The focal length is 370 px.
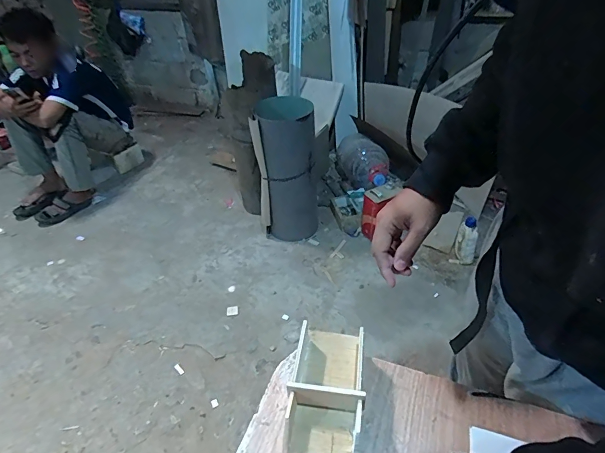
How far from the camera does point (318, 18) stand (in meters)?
2.20

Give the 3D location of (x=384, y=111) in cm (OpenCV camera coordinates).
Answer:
(50.7, -71.3, 226.2)

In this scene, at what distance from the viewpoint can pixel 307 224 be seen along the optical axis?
6.305 feet

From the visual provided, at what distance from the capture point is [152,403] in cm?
128.6

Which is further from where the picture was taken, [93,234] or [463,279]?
[93,234]

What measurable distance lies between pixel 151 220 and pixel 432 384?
191.0 cm

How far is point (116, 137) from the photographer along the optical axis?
2.31 metres

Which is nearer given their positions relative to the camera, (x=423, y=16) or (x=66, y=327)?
(x=66, y=327)

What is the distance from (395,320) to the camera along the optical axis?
1.46 m

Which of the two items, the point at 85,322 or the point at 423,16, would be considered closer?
the point at 85,322

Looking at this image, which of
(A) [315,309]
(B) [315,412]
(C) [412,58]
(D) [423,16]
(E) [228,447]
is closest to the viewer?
(B) [315,412]

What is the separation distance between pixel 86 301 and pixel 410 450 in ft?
5.36

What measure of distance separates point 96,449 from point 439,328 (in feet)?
4.07

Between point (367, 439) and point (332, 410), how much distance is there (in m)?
0.05

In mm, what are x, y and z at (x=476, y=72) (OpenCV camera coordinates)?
(871, -770, 1805)

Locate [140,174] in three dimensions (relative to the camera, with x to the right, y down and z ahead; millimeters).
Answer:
(-1066, -343, 2480)

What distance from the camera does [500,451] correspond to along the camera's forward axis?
0.42 meters

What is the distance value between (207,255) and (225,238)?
136 millimetres

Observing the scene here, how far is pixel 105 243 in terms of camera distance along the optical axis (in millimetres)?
1967

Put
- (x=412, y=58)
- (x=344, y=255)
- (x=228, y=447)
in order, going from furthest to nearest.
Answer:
(x=412, y=58)
(x=344, y=255)
(x=228, y=447)

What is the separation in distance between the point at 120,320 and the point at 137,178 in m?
1.18

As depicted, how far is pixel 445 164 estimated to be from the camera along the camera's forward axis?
0.46 metres

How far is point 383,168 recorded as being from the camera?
193.1 centimetres
